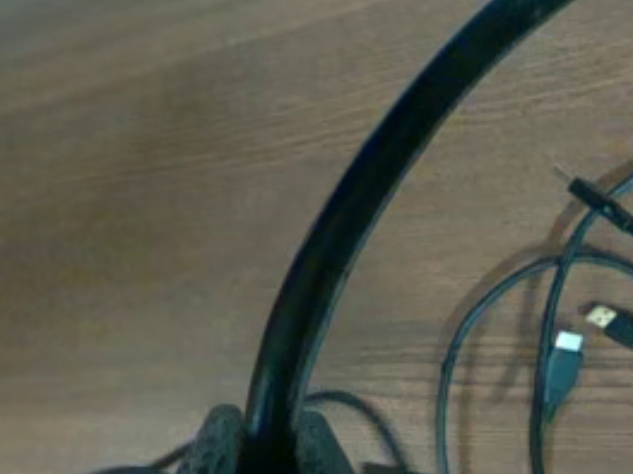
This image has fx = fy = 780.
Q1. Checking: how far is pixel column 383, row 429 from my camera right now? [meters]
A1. Depth: 0.503 meters.

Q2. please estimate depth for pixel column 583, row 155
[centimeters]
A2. The camera is 46.4 centimeters from pixel column 583, row 155.

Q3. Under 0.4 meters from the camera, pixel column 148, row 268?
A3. No

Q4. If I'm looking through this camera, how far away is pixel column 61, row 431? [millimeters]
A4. I'd say 634 millimeters.

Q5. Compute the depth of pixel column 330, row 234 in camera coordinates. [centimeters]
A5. Its depth is about 9.2 centimeters.

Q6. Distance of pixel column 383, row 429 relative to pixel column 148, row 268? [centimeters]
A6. Somewhere around 22.8 centimeters.

